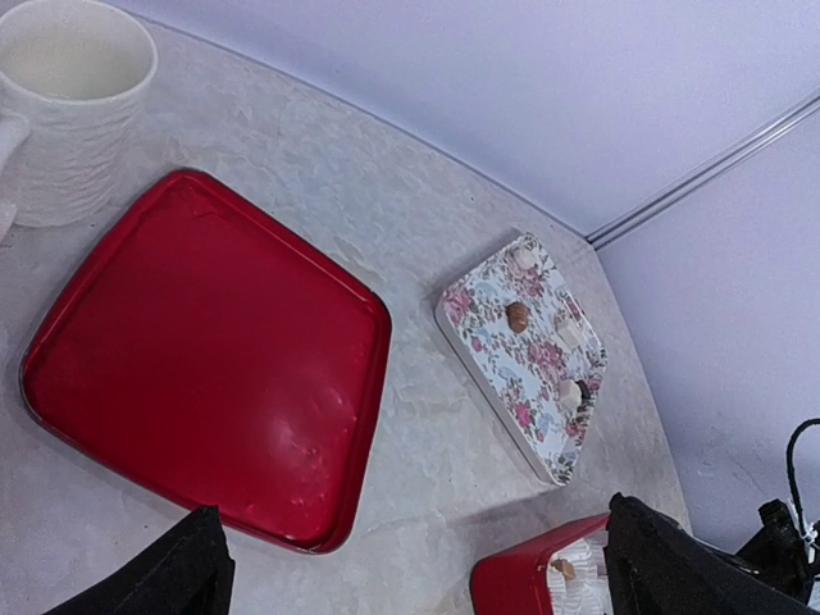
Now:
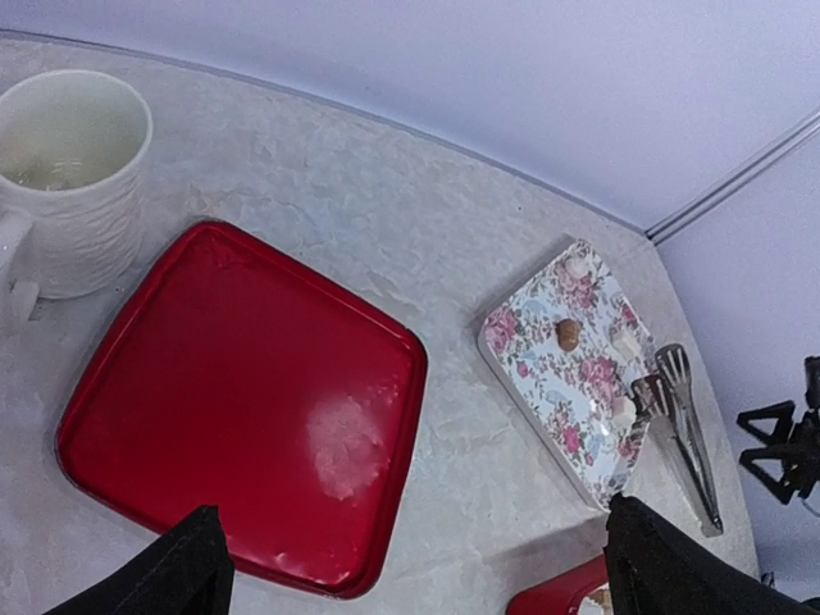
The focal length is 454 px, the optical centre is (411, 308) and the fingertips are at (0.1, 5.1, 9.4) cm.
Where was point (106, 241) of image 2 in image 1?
[96, 166]
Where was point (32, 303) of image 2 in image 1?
[7, 227]
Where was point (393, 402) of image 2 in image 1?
[360, 362]
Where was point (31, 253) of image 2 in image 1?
[20, 167]
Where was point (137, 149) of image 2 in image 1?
[142, 78]
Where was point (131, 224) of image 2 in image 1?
[119, 157]
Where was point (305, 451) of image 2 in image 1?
[275, 403]
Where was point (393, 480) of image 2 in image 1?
[360, 438]
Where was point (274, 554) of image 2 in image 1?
[244, 505]
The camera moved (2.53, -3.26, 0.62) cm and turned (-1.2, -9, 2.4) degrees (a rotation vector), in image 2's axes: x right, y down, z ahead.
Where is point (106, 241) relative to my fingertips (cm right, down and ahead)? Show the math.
In image 1: (96, 166)
Lens distortion: too large to triangulate
Depth by eye ≈ 18.7 cm
Right of the camera ≈ -15.0 cm
Down from the camera ≈ -3.3 cm
Offset = (right, down, depth) - fingertips = (-15.0, -3.3, 18.7) - (0.1, 5.1, 9.4) = (-15.1, -8.4, 9.3) cm
Between the fingers? no
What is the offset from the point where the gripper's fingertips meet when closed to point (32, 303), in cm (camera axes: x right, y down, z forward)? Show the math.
In image 1: (7, 227)
Lens distortion: too large to triangulate
Depth by eye ≈ 17.5 cm
Right of the camera ≈ -19.4 cm
Down from the camera ≈ -0.3 cm
Offset = (right, down, depth) - fingertips = (-19.4, -0.3, 17.5) - (0.1, 5.1, 9.4) = (-19.5, -5.4, 8.1) cm
Between the fingers? no
